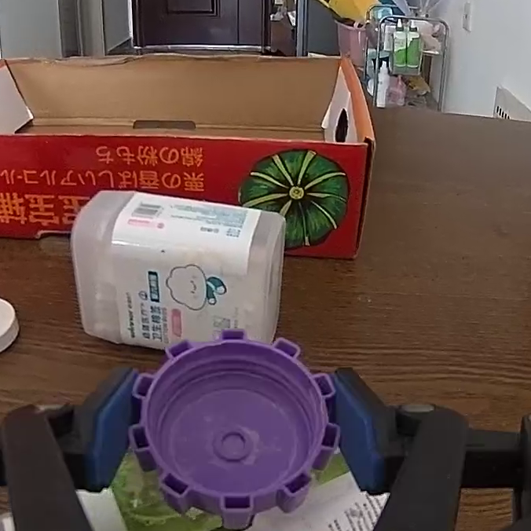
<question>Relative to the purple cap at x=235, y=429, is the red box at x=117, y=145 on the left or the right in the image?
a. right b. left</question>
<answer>b</answer>
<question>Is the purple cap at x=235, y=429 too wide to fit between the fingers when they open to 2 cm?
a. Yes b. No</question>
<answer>a</answer>
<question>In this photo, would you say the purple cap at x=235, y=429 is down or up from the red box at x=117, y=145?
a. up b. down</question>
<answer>b</answer>
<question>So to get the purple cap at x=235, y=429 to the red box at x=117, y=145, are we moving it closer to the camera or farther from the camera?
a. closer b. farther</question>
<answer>b</answer>
